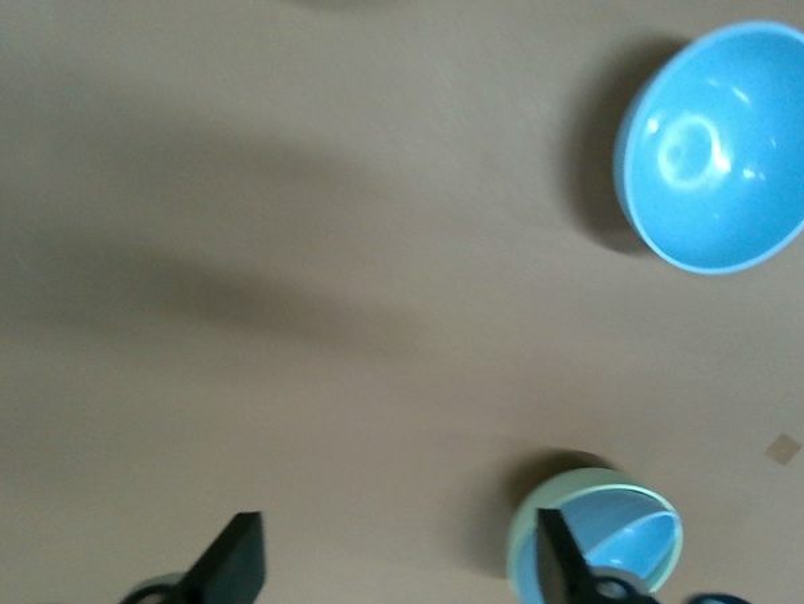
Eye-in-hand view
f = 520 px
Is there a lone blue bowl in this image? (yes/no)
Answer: Yes
